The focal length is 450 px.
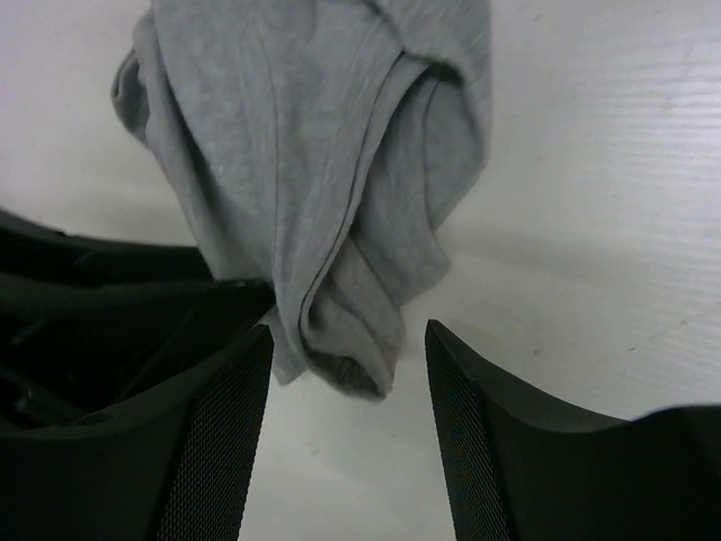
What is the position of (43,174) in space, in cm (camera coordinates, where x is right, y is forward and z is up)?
(-23.6, 32.4, 7.4)

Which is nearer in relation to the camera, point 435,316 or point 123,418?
point 123,418

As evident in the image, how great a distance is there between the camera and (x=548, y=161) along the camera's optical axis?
0.490ft

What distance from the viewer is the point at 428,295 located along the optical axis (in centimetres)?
17.8

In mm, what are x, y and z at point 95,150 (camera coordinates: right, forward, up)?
(-174, 286, 81)

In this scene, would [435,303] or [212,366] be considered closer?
[212,366]

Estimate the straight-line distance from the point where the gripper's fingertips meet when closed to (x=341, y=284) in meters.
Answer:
0.03

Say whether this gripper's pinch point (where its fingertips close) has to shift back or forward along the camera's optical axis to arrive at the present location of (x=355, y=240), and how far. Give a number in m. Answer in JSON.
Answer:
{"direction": "forward", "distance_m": 0.029}

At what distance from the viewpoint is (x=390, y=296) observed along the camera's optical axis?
183 mm

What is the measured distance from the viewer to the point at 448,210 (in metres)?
0.17

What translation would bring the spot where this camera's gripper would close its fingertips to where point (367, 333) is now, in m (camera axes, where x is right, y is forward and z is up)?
(0.007, 0.029, -0.004)

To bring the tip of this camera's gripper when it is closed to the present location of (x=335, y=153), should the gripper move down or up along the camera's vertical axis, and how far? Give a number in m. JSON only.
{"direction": "up", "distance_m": 0.063}

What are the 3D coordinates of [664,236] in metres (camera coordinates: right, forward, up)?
(0.093, 0.135, 0.012)

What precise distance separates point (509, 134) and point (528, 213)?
0.03 m

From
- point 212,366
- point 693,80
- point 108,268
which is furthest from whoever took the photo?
point 108,268

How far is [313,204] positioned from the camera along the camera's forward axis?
0.16 meters

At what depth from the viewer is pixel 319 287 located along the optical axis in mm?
171

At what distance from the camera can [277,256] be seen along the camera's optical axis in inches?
6.60

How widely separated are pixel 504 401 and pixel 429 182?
106 millimetres

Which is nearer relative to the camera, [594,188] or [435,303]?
[594,188]

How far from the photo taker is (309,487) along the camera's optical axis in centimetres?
22.5

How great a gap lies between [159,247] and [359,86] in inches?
4.51

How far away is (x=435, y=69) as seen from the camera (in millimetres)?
157

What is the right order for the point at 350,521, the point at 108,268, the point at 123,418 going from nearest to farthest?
the point at 123,418 → the point at 108,268 → the point at 350,521

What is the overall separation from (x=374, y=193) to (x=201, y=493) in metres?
0.12

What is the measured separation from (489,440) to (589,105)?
117 millimetres
